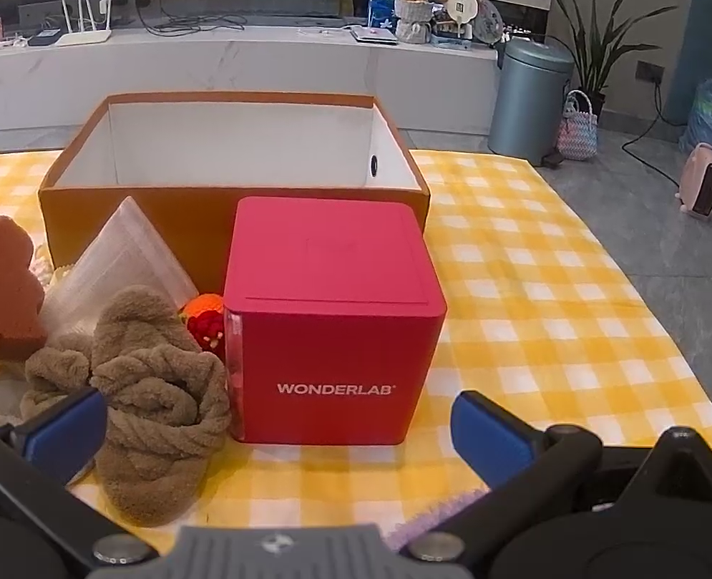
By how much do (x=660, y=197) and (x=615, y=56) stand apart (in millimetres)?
552

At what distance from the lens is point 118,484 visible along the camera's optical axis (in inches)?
10.70

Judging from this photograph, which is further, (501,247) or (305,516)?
(501,247)

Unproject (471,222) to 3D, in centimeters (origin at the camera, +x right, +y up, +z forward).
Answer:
(12.9, 7.2, 58.3)

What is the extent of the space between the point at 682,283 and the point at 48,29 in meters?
2.31

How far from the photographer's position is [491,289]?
49.5 cm

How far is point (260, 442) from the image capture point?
332 mm

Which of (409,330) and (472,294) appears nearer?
(409,330)

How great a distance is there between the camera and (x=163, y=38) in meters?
1.59

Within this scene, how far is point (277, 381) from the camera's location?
0.977 feet

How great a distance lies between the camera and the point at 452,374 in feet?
1.33

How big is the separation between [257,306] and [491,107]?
1786 mm

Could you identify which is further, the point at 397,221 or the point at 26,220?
the point at 26,220

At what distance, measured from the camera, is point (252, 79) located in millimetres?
1682

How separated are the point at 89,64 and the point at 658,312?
1884mm

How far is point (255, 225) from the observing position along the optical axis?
0.32 meters

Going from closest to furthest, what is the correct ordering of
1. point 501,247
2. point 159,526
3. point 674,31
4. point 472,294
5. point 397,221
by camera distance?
point 159,526, point 397,221, point 472,294, point 501,247, point 674,31

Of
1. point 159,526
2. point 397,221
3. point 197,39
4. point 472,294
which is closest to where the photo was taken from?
point 159,526

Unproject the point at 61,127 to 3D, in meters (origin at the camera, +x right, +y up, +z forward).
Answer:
(-1.053, 0.586, 1.668)

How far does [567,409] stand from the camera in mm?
387

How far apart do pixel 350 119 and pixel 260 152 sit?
10.2cm

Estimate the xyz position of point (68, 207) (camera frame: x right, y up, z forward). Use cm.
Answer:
(-20.6, 5.9, 34.5)

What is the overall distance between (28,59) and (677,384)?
200.0cm
